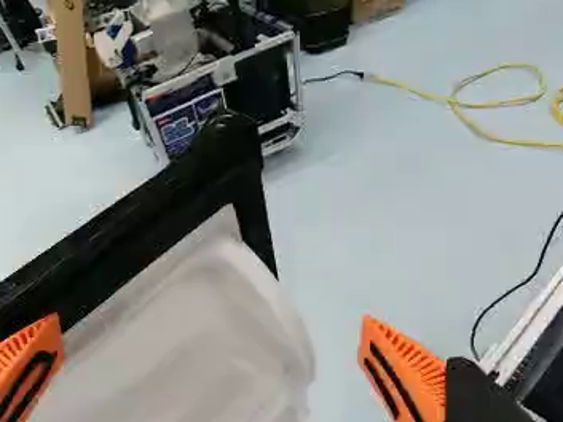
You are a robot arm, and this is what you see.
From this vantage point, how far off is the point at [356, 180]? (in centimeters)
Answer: 141.5
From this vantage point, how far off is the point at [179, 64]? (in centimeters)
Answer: 130.7
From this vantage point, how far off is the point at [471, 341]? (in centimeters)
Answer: 95.5
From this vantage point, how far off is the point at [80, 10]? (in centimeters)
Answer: 171.1
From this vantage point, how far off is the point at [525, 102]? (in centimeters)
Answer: 164.5
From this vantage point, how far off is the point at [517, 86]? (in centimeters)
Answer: 173.0
